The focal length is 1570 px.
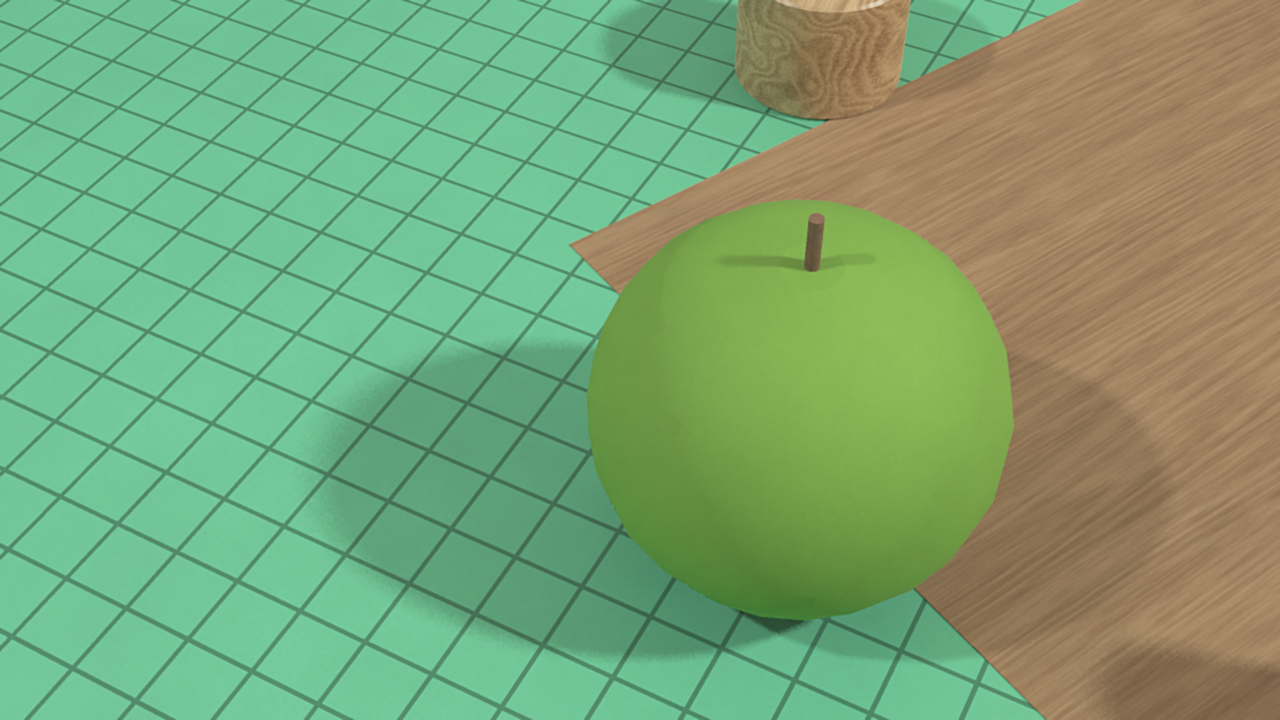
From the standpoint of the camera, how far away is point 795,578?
24.7cm

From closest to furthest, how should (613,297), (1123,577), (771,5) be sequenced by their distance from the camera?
(1123,577)
(613,297)
(771,5)

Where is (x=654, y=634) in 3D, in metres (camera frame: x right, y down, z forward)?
(0.003, 0.049, 0.280)

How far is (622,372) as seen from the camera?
0.253 m

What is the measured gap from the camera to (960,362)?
246mm

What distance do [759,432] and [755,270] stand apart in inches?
1.07

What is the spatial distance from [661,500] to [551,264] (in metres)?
0.109

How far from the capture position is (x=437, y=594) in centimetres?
28.7

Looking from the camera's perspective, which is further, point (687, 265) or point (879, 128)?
point (879, 128)

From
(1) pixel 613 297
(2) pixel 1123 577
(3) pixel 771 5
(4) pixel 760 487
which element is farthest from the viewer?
(3) pixel 771 5

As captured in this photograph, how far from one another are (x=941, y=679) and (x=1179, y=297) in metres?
0.114

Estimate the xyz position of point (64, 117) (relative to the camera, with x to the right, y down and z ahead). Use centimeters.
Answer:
(-14.0, -5.9, 38.3)

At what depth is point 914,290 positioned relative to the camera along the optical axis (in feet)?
0.812

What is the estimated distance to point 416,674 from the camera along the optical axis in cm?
27.5

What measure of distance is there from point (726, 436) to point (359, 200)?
15.3 centimetres

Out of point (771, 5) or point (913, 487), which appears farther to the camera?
point (771, 5)

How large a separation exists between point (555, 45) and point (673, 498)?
18.8 centimetres

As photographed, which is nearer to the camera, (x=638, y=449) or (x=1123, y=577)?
(x=638, y=449)

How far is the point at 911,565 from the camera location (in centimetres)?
25.1

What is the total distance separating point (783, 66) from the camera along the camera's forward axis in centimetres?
37.1

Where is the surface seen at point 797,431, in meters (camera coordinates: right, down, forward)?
(0.024, 0.011, 0.237)

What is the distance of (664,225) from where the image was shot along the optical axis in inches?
13.95
